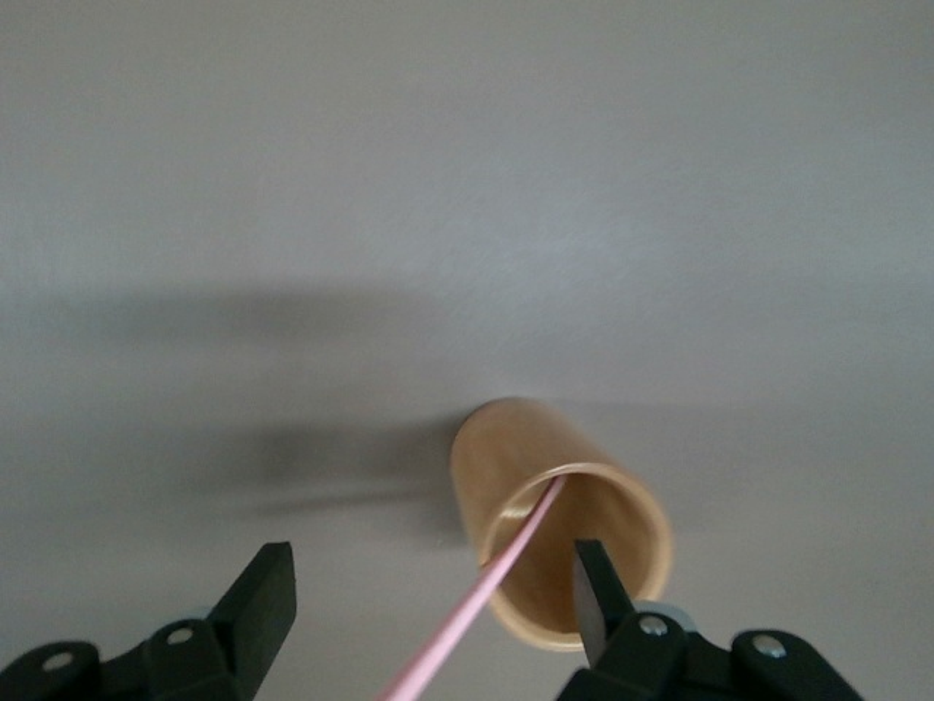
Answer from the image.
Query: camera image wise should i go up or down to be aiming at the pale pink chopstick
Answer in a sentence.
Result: The answer is down.
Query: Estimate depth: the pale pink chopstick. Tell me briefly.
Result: Looks like 17.5 centimetres.
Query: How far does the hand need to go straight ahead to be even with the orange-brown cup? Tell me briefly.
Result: Still 10.0 centimetres.
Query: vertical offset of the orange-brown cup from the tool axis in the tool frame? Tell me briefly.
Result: Estimate: 0.5 centimetres up.
